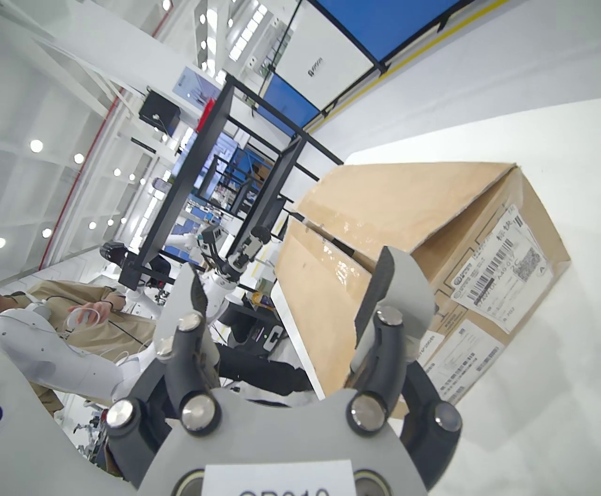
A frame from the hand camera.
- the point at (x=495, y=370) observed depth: 0.239 m
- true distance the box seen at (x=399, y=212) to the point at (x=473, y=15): 2.643 m
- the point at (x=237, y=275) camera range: 0.578 m
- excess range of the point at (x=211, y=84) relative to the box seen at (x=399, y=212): 3.105 m
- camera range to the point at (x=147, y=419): 0.066 m
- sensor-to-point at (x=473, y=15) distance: 1.614 m
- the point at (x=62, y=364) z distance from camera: 0.432 m
